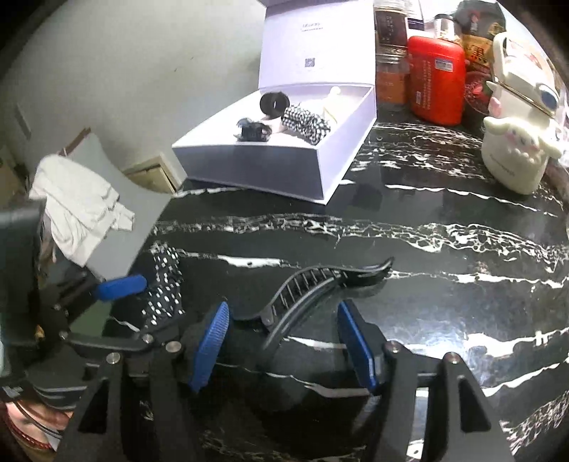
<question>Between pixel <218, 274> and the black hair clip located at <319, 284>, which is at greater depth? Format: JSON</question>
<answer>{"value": "pixel <218, 274>"}</answer>
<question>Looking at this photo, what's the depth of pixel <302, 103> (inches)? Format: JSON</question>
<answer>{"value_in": 11.1}</answer>
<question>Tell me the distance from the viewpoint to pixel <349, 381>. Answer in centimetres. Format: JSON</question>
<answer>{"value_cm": 10.7}</answer>
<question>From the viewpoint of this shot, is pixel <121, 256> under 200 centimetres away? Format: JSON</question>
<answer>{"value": true}</answer>
